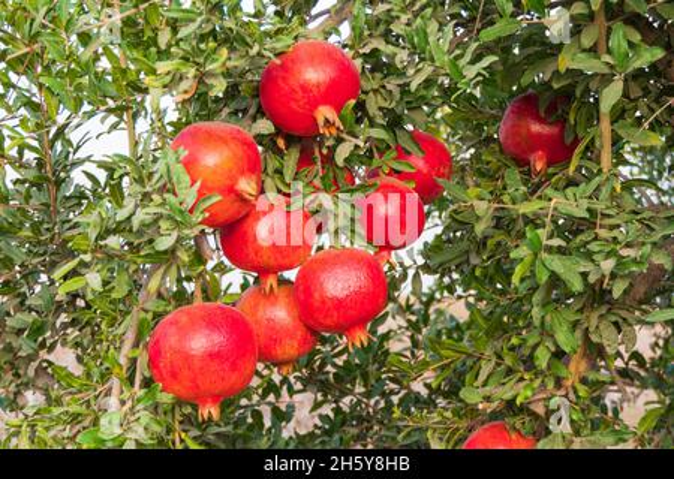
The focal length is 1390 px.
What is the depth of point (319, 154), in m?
1.268
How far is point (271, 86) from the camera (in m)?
1.211
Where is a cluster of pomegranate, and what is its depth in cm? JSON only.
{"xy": [289, 238], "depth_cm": 120.3}
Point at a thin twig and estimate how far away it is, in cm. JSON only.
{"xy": [48, 163], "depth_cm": 148.7}
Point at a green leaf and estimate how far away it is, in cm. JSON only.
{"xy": [619, 47], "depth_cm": 123.8}
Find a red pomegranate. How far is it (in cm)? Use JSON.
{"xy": [204, 355], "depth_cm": 113.1}
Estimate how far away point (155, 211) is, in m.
1.111
